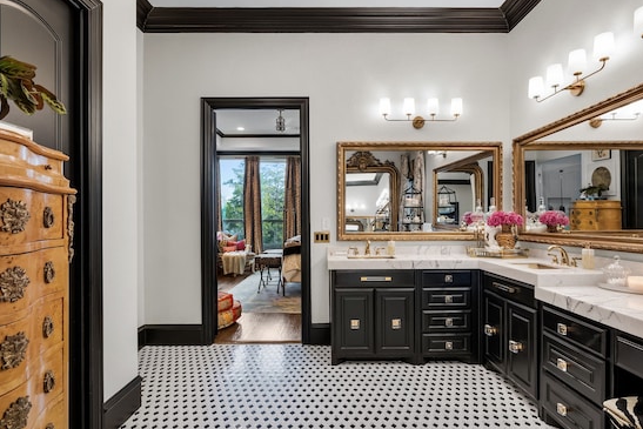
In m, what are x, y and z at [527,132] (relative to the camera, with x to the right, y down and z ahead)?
(1.89, -0.75, 3.09)

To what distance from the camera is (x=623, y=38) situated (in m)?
2.12

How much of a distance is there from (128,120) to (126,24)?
24.3 inches

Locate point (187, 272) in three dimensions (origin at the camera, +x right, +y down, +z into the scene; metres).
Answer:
(-1.31, 0.56, 3.38)

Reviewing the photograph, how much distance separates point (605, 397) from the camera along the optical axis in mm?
1603

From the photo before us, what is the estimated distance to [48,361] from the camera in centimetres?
118

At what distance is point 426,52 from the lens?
3.34 meters

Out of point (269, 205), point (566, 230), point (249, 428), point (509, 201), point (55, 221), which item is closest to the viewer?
point (55, 221)

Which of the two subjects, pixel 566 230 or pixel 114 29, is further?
pixel 566 230

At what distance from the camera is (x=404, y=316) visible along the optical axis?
9.36 feet

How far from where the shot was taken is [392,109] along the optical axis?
335 centimetres

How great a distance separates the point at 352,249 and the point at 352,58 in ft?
6.16

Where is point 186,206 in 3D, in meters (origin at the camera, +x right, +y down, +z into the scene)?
(-1.32, -0.08, 3.38)

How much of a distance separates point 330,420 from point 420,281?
130cm

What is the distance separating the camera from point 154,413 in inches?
86.6

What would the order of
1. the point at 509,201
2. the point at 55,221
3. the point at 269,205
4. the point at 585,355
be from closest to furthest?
the point at 55,221 < the point at 585,355 < the point at 509,201 < the point at 269,205

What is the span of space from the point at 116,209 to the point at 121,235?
0.16 metres

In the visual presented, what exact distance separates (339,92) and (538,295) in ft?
7.96

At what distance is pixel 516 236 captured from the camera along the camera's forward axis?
120 inches

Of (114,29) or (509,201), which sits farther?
(509,201)

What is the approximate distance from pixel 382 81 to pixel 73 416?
11.2 feet

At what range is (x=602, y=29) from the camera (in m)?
2.28
